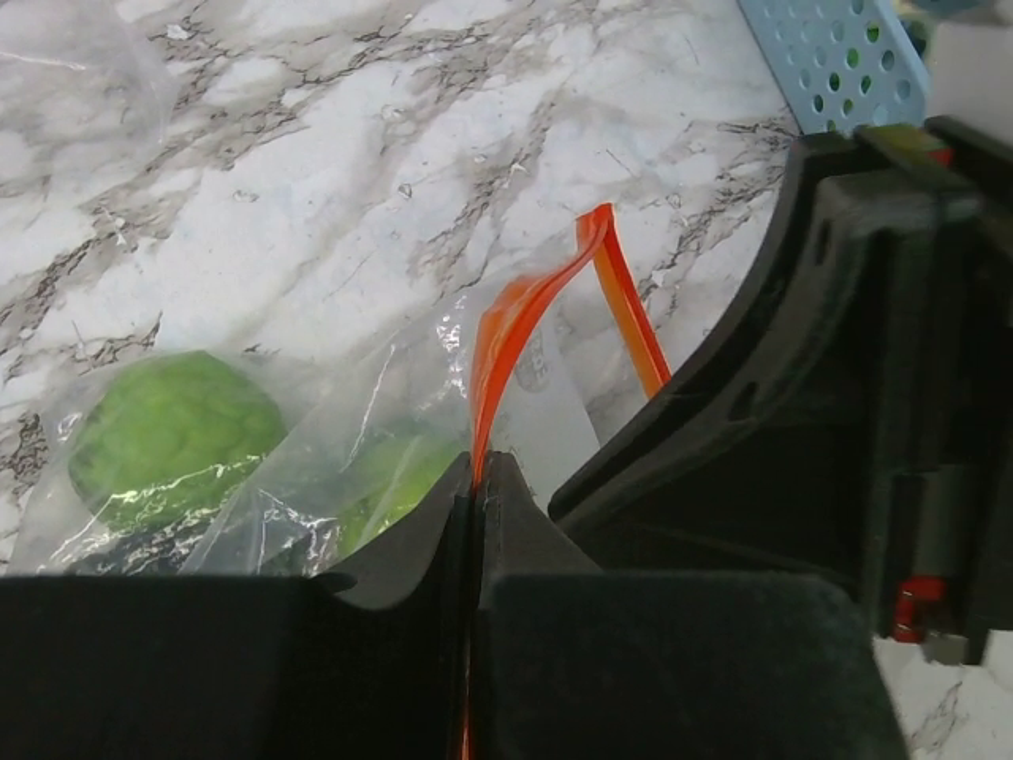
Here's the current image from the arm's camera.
Teleop here, how wide is the lime-green fruit at [181, 426] so I can set the jaws?
[1] 4.6 cm
[2] 6.7 cm
2
what depth is the lime-green fruit at [181, 426] at
[1] 21.3 cm
[2] 7.8 cm
[3] 35.2 cm
[4] 12.9 cm
1
